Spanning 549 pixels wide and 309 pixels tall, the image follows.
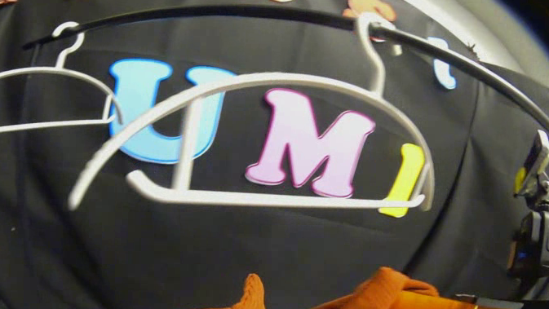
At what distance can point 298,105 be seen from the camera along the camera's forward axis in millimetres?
696

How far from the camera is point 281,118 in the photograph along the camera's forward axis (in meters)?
0.692

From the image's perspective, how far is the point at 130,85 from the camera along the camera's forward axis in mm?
589

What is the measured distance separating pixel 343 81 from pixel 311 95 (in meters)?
0.145

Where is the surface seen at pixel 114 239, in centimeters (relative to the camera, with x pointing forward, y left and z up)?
(63.1, 47.4, -27.8)

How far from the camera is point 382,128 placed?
30.59 inches

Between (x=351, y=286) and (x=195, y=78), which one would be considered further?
(x=351, y=286)

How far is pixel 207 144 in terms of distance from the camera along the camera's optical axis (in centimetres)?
66.3

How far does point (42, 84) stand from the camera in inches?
19.69

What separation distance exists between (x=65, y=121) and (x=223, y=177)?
0.483 m

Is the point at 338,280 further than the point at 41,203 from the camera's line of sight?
Yes

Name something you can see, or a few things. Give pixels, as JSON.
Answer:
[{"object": "dark curved rail", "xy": [206, 10]}]

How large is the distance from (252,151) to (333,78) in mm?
352

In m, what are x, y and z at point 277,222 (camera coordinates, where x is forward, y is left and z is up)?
(0.744, -0.014, -0.225)

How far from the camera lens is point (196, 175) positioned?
66.7 centimetres

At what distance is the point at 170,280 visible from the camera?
2.297 ft

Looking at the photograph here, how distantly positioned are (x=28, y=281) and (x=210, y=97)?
989 mm
